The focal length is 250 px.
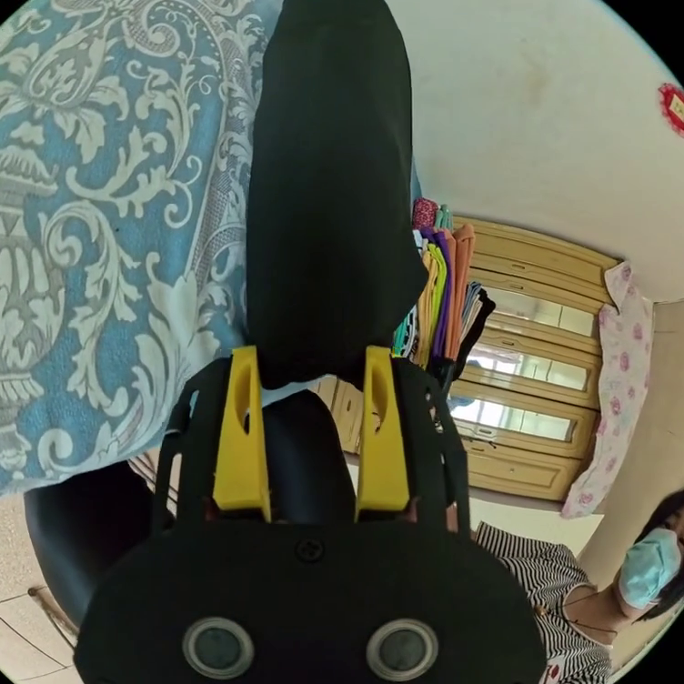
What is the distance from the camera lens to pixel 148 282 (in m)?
0.110

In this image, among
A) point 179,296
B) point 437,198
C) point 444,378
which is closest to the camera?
point 179,296

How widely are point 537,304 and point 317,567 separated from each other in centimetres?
198.1

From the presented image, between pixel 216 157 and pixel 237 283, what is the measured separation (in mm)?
94

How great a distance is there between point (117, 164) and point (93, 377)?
10.6 cm

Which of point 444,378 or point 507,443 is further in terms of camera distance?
point 507,443

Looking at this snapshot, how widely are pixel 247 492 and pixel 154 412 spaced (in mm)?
100

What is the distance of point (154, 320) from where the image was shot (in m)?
0.115

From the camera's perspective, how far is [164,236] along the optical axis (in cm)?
11.3

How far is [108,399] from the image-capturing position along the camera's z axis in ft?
0.290

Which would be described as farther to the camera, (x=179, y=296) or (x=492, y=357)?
(x=492, y=357)

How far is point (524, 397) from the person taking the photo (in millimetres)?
1553

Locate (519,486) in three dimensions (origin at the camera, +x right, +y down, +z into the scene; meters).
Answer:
(1.470, 1.108, 1.576)

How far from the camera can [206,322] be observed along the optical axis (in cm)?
15.6

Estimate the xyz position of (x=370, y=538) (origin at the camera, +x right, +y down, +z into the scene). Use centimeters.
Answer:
(0.8, 4.4, 4.7)

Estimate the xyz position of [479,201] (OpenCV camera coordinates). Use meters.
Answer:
(0.888, -0.883, 1.363)

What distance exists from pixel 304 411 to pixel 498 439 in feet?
6.265

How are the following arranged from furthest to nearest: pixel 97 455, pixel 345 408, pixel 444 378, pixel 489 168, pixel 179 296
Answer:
1. pixel 345 408
2. pixel 489 168
3. pixel 444 378
4. pixel 179 296
5. pixel 97 455

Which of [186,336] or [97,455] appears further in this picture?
[186,336]

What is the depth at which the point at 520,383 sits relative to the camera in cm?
155.9

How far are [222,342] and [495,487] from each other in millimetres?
2294

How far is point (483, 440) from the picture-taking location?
5.500 feet

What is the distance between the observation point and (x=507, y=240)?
58.86 inches
